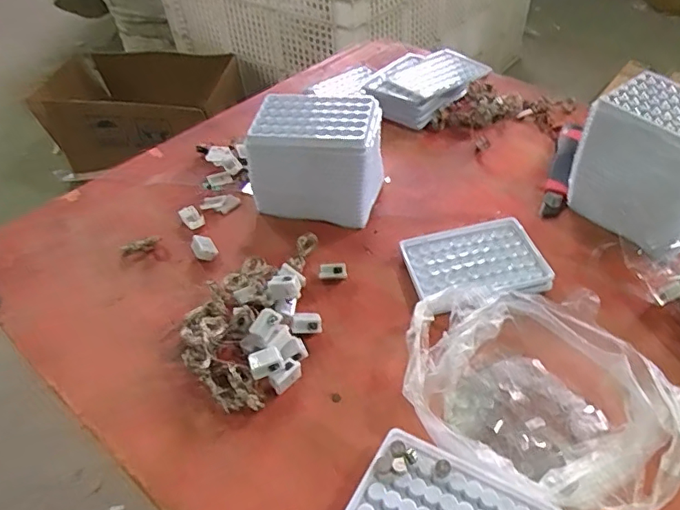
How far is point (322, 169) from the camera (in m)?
0.55
